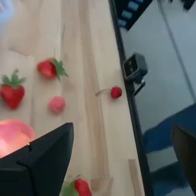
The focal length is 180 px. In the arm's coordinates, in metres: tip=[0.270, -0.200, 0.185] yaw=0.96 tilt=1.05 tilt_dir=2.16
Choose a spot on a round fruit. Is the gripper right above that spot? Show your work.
Round fruit: pixel (9, 138)
Spot straight below the gripper: (42, 177)
Error right in the image ≈ -0.057 m
Error up in the image ≈ 0.038 m
Image right, in the arm's axes = (cos(yaw), sin(yaw)) = (cos(0.96), sin(0.96)) = (0.574, 0.819)
Image up, in the arm's axes = (-sin(yaw), cos(yaw)) = (-0.819, 0.574)
Move = error right * image right + error up * image up = -0.057 * (0.574, 0.819) + 0.038 * (-0.819, 0.574) = (-0.064, -0.025) m
Goal = tip + move = (0.270, -0.200) + (-0.064, -0.025) = (0.206, -0.225) m
Distance to move = sqrt((-0.064)^2 + (-0.025)^2) = 0.069 m
Lined up (within 0.02 m)? 0.069 >= 0.02, so no
